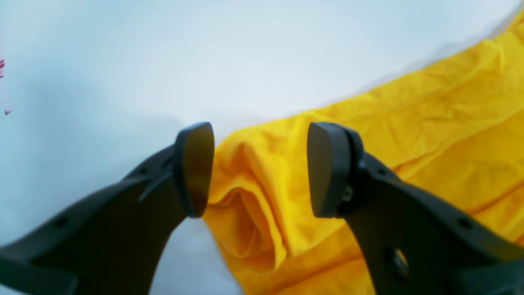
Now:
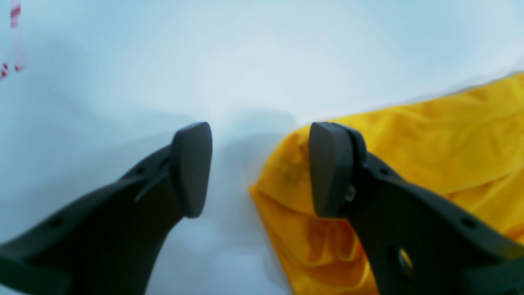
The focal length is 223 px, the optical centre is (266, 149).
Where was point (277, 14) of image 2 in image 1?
[207, 45]
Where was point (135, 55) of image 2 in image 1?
[97, 90]
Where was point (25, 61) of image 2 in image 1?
[14, 103]
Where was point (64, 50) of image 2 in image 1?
[43, 92]
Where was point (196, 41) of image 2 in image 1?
[144, 74]
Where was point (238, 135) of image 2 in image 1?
hidden
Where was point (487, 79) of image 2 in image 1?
[393, 78]
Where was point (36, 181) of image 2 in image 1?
[23, 199]
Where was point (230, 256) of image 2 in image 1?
[184, 253]
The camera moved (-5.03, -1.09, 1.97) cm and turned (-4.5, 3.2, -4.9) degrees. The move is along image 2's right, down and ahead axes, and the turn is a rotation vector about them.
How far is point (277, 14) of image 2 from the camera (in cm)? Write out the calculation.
Match in image 1: (207, 45)
Lens distortion: small
Corrected for the turn = (207, 45) rotated by (4.5, -3.2, 4.9) degrees = (201, 15)
Shift in x = 201 - 277 = -76 px
Pixels from centre = 201 - 266 = -65 px
Depth = (focal length * move right - pixels from centre * move ahead) / shift = (223 * (-5.03) - (-65) * 1.97) / (-76) = (-1121.69 - (-128.05)) / (-76) = -993.64 / (-76) = 13.1 cm
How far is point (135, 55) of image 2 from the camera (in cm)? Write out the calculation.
Match in image 1: (97, 90)
Lens distortion: small
Corrected for the turn = (97, 90) rotated by (4.5, -3.2, 4.9) degrees = (78, 52)
Shift in x = 78 - 135 = -57 px
Pixels from centre = 78 - 266 = -188 px
Depth = (focal length * move right - pixels from centre * move ahead) / shift = (223 * (-5.03) - (-188) * 1.97) / (-57) = (-1121.69 - (-370.36)) / (-57) = -751.33 / (-57) = 13.2 cm
